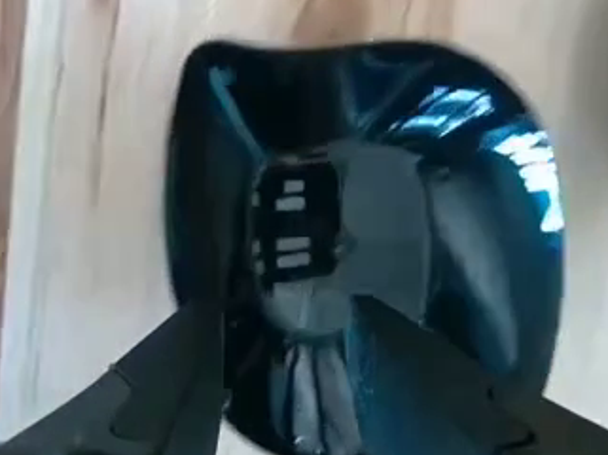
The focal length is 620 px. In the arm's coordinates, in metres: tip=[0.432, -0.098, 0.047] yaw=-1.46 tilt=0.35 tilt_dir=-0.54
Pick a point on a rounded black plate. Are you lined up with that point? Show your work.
Rounded black plate: pixel (391, 234)
Spot straight below the gripper: (288, 319)
Error right in the image ≈ 0.020 m
Error up in the image ≈ 0.015 m
Image right, in the arm's axes = (cos(yaw), sin(yaw)) = (cos(-1.46), sin(-1.46)) = (0.111, -0.994)
Image up, in the arm's axes = (-sin(yaw), cos(yaw)) = (0.994, 0.111)
Move = error right * image right + error up * image up = 0.020 * (0.111, -0.994) + 0.015 * (0.994, 0.111) = (0.017, -0.018) m
Goal = tip + move = (0.432, -0.098) + (0.017, -0.018) = (0.449, -0.116) m
Distance to move = sqrt(0.017^2 + (-0.018)^2) = 0.025 m
Lined up (within 0.02 m)? 0.025 >= 0.02, so no
